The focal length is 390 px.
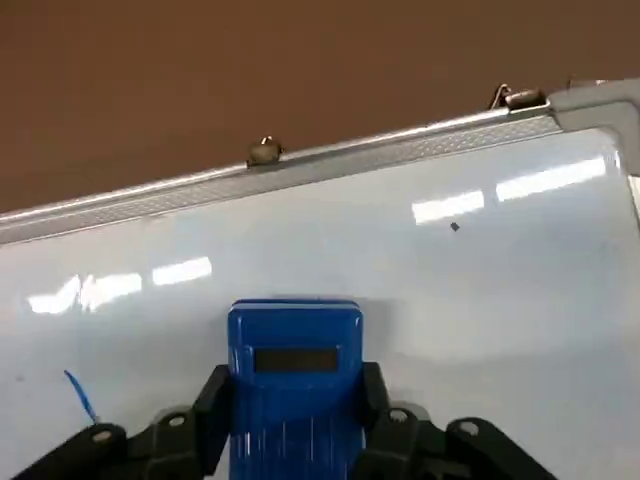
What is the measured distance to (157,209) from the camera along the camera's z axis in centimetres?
18.7

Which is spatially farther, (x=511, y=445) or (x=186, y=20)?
(x=186, y=20)

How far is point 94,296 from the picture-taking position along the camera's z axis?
18.8 cm

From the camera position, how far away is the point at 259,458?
0.136 metres

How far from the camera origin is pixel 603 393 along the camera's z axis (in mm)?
164

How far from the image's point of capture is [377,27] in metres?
0.194

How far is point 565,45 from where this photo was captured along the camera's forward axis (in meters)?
0.184

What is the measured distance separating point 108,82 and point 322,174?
130mm

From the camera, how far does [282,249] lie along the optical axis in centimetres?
18.1

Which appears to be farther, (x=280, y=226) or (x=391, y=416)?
(x=280, y=226)

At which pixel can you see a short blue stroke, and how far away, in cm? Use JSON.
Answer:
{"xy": [80, 395], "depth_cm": 18.6}

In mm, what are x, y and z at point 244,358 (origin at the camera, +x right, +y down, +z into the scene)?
(-27, 41, 137)

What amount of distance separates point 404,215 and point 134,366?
5.76 inches

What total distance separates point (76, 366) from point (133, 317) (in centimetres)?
3.8

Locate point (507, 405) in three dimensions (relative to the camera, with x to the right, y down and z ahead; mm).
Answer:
(81, 72, 168)

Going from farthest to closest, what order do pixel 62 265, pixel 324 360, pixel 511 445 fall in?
pixel 62 265
pixel 324 360
pixel 511 445

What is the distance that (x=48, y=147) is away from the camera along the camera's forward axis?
20.7 centimetres

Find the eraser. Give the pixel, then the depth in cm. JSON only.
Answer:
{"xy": [294, 376], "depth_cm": 13.8}

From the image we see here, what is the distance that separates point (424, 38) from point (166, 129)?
139 mm
